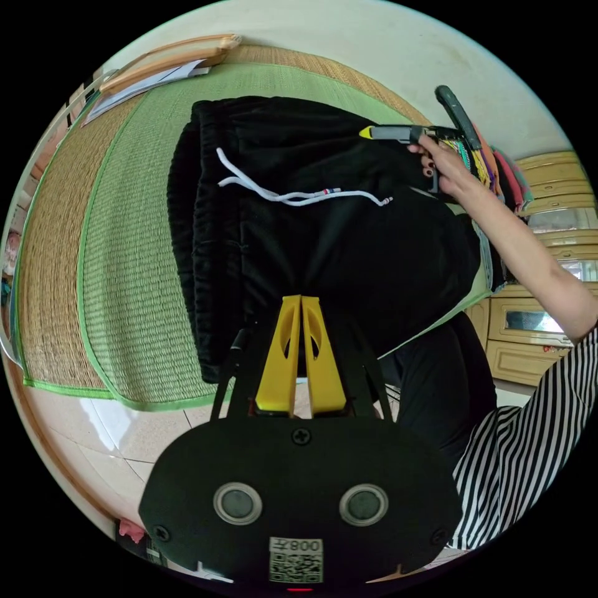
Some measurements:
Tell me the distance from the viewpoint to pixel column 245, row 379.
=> About 7.0 cm.
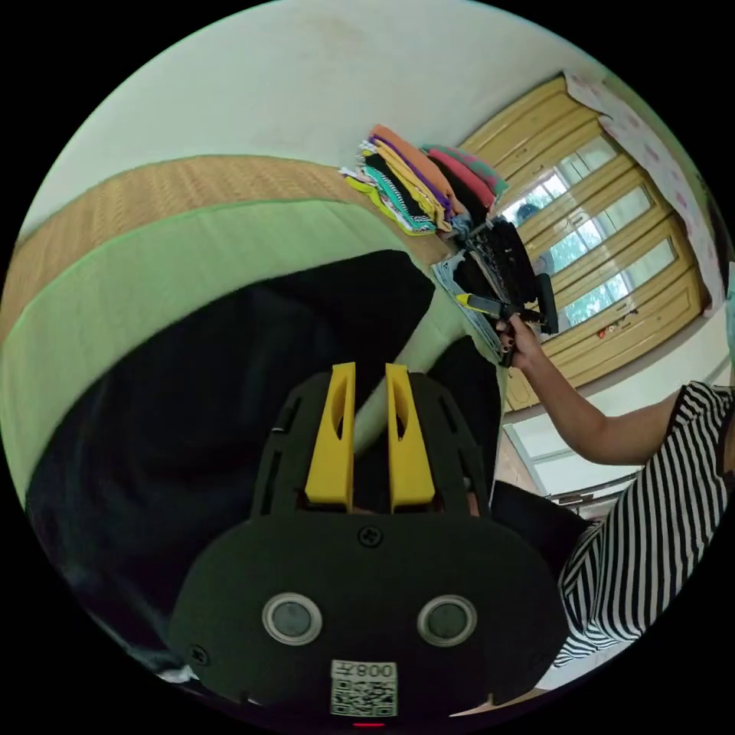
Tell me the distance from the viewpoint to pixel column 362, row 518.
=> About 5.1 cm.
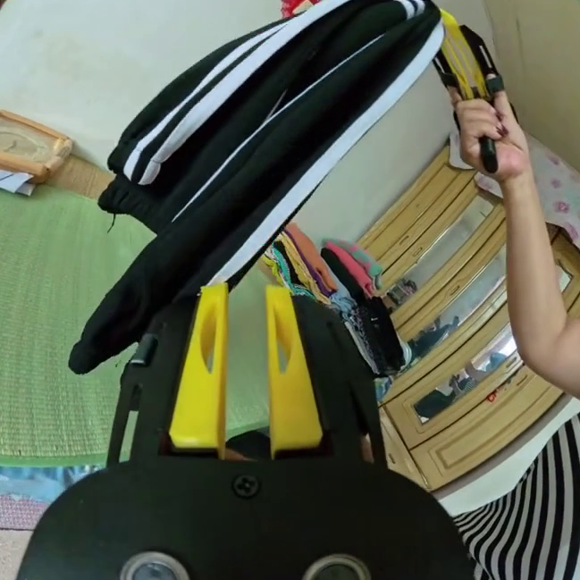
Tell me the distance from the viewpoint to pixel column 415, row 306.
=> About 174.3 cm.
